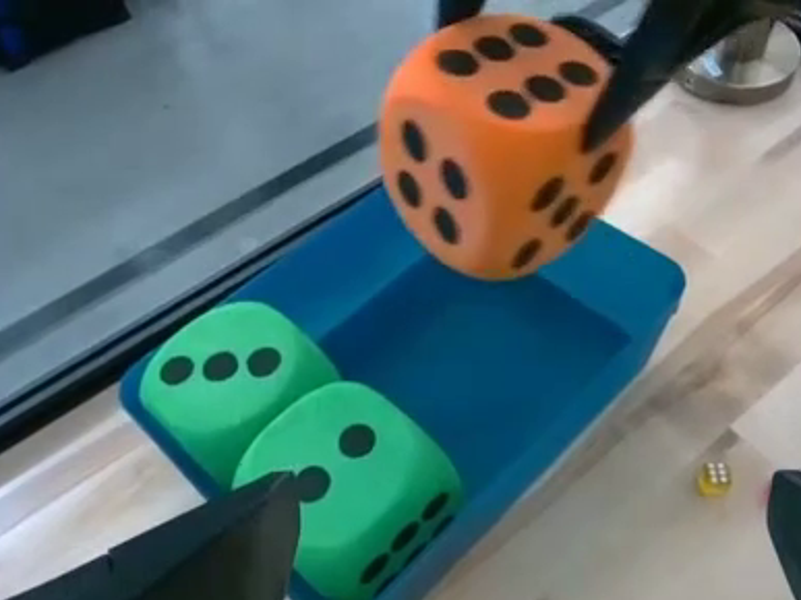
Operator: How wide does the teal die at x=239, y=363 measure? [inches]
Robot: 3.0 inches
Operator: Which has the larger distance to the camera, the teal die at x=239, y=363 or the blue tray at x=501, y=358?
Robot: the blue tray
